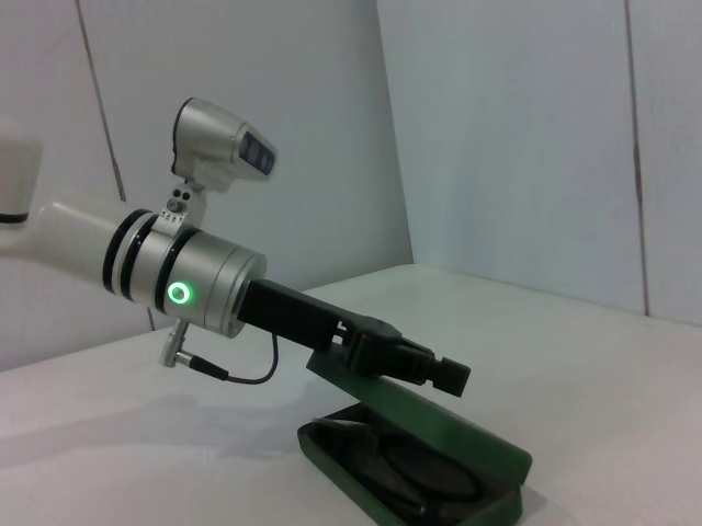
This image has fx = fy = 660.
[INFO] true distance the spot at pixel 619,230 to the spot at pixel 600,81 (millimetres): 139
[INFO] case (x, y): 483,452
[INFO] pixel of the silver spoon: not visible
